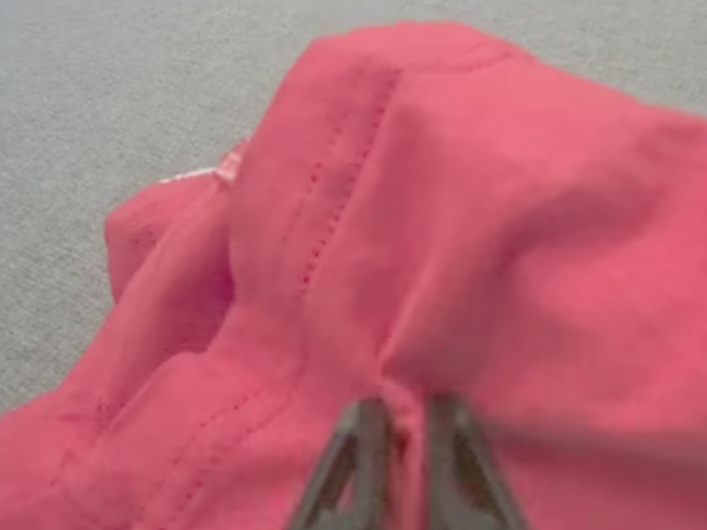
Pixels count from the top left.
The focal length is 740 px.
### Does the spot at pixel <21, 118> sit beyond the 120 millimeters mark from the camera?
yes

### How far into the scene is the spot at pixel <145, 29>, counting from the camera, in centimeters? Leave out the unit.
31.9

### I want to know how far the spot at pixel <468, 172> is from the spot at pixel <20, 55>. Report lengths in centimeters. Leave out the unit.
27.6

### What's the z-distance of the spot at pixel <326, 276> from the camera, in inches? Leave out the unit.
4.2

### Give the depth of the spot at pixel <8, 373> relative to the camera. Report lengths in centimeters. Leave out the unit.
17.7

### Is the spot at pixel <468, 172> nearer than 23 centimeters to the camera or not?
yes

